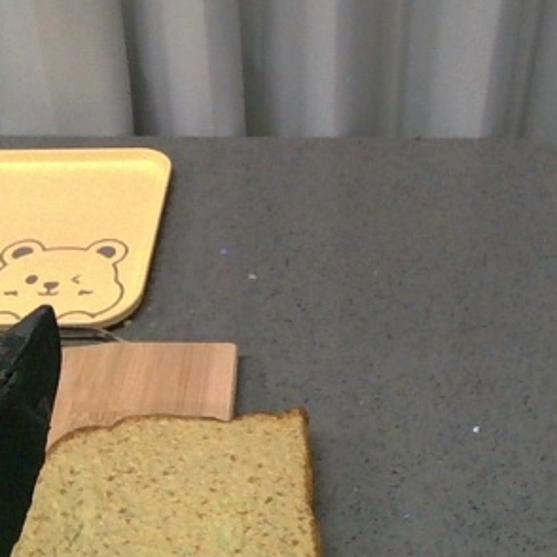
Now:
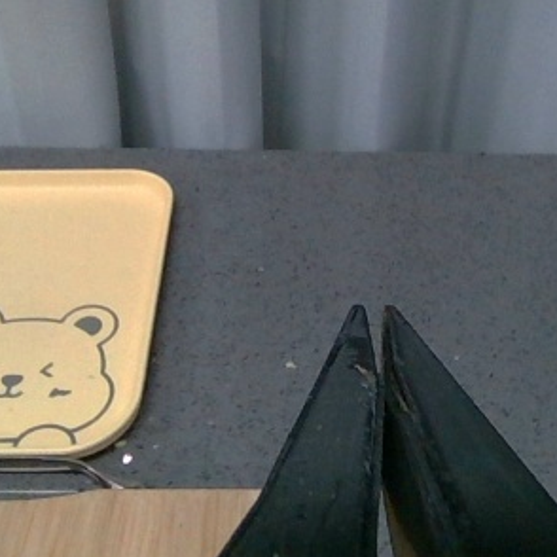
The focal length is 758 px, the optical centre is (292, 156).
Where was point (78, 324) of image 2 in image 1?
[98, 251]
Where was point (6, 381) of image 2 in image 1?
[47, 286]
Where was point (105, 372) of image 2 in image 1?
[117, 280]
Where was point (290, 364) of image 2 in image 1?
[252, 276]
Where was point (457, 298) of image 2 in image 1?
[382, 235]
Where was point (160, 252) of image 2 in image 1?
[160, 204]
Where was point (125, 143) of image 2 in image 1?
[136, 132]
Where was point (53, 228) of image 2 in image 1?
[80, 190]
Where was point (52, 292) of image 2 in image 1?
[79, 231]
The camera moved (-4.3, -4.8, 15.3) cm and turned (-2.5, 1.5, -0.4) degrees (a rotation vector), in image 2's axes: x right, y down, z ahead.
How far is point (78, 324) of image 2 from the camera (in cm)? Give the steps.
In image 1: (98, 251)
Lens distortion: small
With the camera's turn undone = (98, 251) rotated by (2.5, -1.5, 0.4) degrees = (77, 217)
Shift in y = 217 - 324 = -107 px
Pixels from centre = 217 - 156 = 61 px
Depth = (focal length * move down - pixels from centre * move ahead) / shift = (758 * (-4.8) - 61 * 15.3) / (-107) = (-3638.4 - 933.3) / (-107) = -4571.7 / (-107) = 42.7 cm
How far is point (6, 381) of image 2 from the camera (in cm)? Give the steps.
In image 1: (47, 286)
Lens distortion: small
With the camera's turn undone = (47, 286) rotated by (2.5, -1.5, 0.4) degrees = (26, 251)
Shift in y = 251 - 381 = -130 px
Pixels from centre = 251 - 156 = 95 px
Depth = (focal length * move down - pixels from centre * move ahead) / shift = (758 * (-4.8) - 95 * 15.3) / (-130) = (-3638.4 - 1453.5) / (-130) = -5091.9 / (-130) = 39.2 cm
